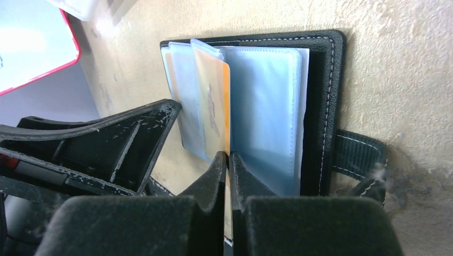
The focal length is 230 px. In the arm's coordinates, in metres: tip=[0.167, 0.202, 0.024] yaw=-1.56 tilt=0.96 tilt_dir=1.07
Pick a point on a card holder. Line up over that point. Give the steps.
Card holder: pixel (325, 42)
Going straight down, the gripper lands at: (248, 146)
Gap right in the picture ≈ 0.046 m
Gap up in the picture ≈ 0.073 m
Picture right, in the arm's axes = (cos(yaw), sin(yaw)) = (cos(-1.56), sin(-1.56)) = (0.011, -1.000)
Picture up, in the arm's axes = (-sin(yaw), cos(yaw)) = (1.000, 0.011)
Move = gap right × picture right + gap up × picture up = 0.046 × (0.011, -1.000) + 0.073 × (1.000, 0.011) = (0.074, -0.045) m
Target = tip + move = (0.167, 0.202) + (0.074, -0.045) = (0.241, 0.157) m
Distance to move = √(0.074² + (-0.045)²) = 0.087 m
Lined up before moving (within 0.02 m)? 0.087 ≥ 0.02, so no
